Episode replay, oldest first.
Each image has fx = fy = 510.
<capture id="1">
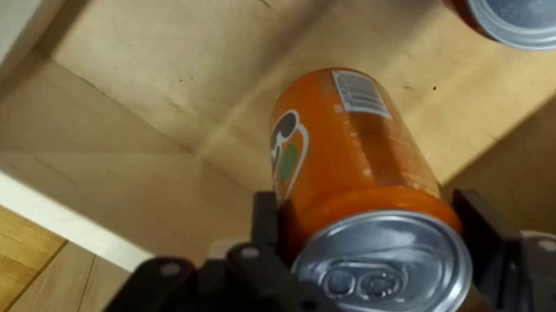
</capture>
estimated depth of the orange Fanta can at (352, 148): 0.159 m
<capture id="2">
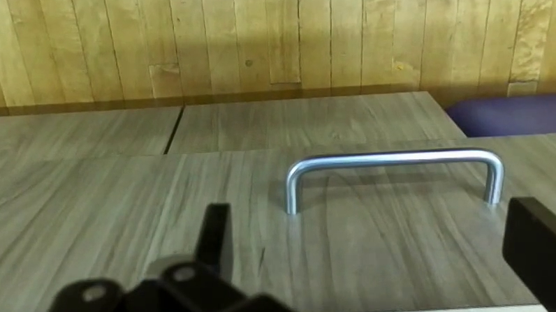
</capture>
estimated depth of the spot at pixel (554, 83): 1.010 m
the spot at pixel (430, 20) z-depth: 0.949 m
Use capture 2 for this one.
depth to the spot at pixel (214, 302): 0.101 m
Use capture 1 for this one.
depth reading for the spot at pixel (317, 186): 0.151 m
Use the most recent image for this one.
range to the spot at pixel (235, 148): 0.739 m
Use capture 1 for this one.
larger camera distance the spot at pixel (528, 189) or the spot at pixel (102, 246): The spot at pixel (528, 189)
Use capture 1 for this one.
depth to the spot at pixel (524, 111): 0.282 m
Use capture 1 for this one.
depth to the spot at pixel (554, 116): 0.285 m
